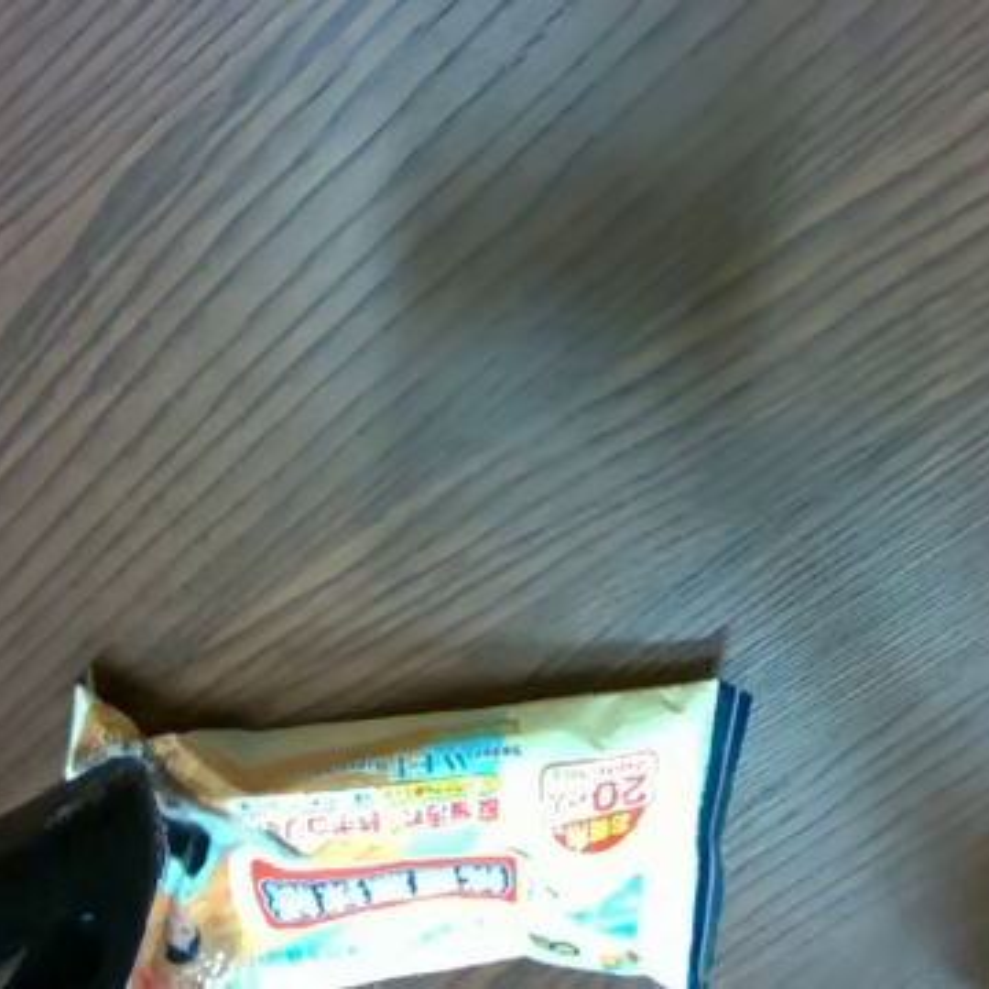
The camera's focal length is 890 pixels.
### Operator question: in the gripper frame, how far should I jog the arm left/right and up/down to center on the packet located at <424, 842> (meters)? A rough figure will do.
You'd move 0.05 meters to the left and 0.16 meters down.

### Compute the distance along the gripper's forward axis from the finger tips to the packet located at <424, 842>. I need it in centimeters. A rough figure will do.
15 centimeters in the pointing direction.

